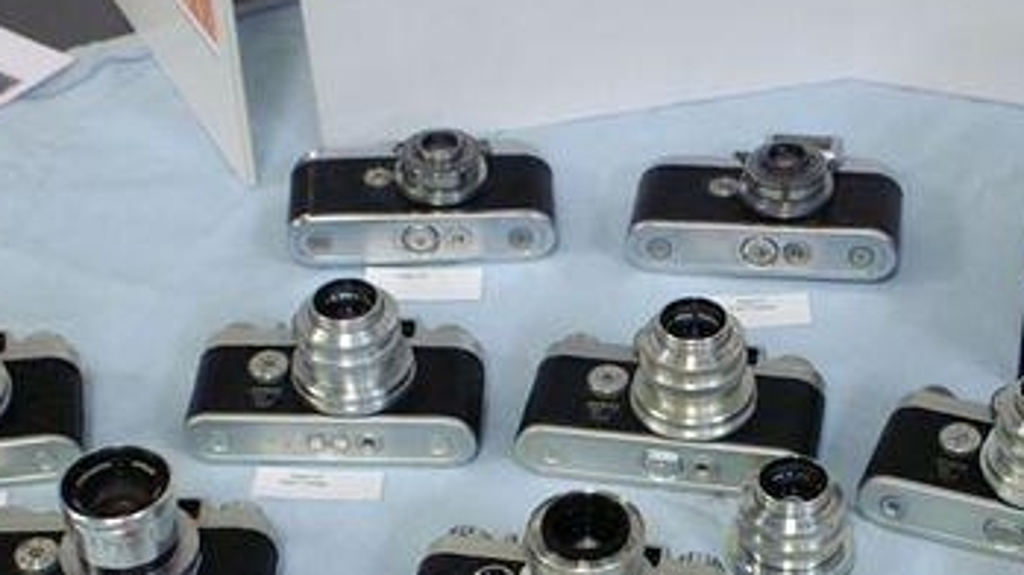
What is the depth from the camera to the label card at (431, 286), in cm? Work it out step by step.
Opposite edges: (365, 279), (484, 279)
Real size parallel to the image plane: about 5.9 cm
Apparent size = 484 - 365 = 119 px
Focal length: about 2190 px
Distance from the camera = focal length * real size / apparent size = 2190 * 5.9 / 119 = 108.6 cm
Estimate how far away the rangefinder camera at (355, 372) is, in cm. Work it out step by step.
Opposite edges: (193, 376), (487, 382)
Real size parallel to the image plane: about 13.2 cm
Apparent size = sqrt((487 - 193)^2 + (382 - 376)^2) = 294 px
Distance from the camera = focal length * real size / apparent size = 2190 * 13.2 / 294 = 98.3 cm
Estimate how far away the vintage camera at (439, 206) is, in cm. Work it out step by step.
Opposite edges: (286, 201), (556, 194)
Real size parallel to the image plane: about 13.5 cm
Apparent size = sqrt((556 - 286)^2 + (201 - 194)^2) = 270 px
Distance from the camera = focal length * real size / apparent size = 2190 * 13.5 / 270 = 109.5 cm
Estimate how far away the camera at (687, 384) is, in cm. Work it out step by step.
Opposite edges: (528, 388), (825, 417)
Real size parallel to the image plane: about 13.3 cm
Apparent size = sqrt((825 - 528)^2 + (417 - 388)^2) = 298 px
Distance from the camera = focal length * real size / apparent size = 2190 * 13.3 / 298 = 97.7 cm
